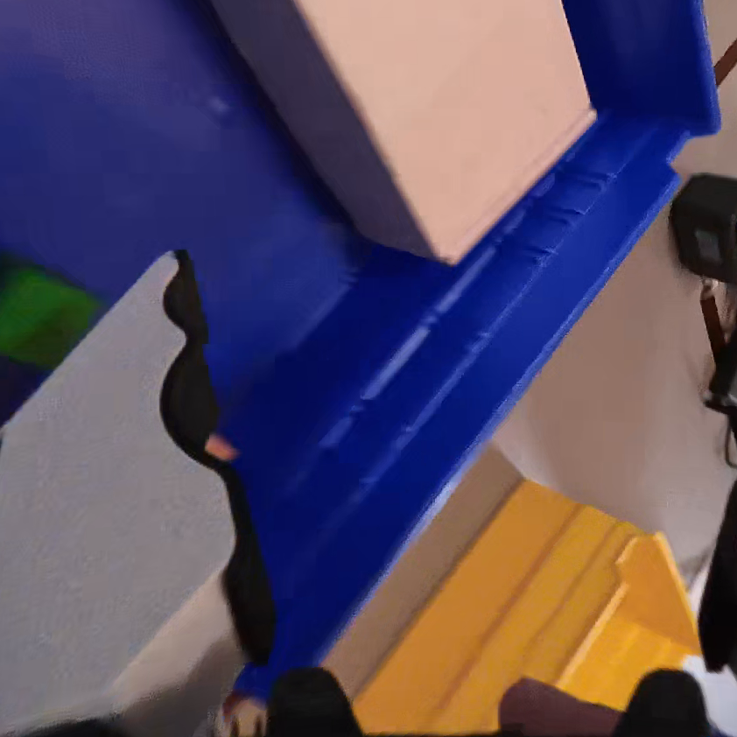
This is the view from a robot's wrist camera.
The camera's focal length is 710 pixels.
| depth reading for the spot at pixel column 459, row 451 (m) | 0.248 |
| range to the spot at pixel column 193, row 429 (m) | 0.107 |
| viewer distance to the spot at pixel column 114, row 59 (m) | 0.230 |
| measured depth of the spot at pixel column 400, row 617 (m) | 0.439 |
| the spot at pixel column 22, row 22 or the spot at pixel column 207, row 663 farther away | spot at pixel column 22, row 22 |
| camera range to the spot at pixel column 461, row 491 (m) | 0.433 |
